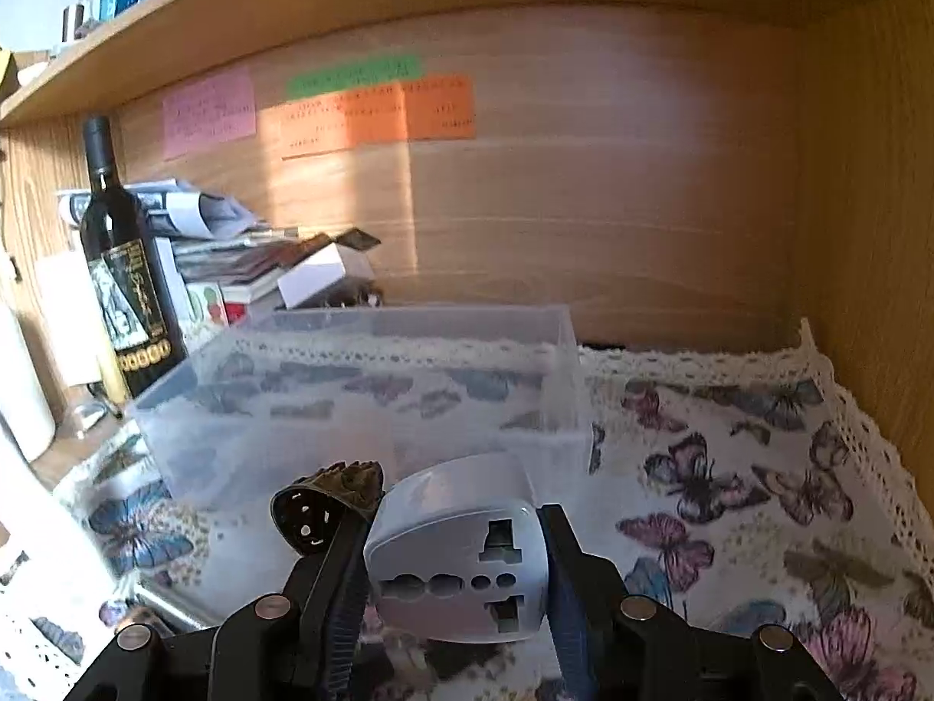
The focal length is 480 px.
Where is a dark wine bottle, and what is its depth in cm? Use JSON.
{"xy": [116, 239], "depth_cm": 31.5}
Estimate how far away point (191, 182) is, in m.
0.464
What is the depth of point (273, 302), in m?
0.428
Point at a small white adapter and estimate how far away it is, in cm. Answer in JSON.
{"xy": [457, 554], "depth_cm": 9.0}
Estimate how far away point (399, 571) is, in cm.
9.2
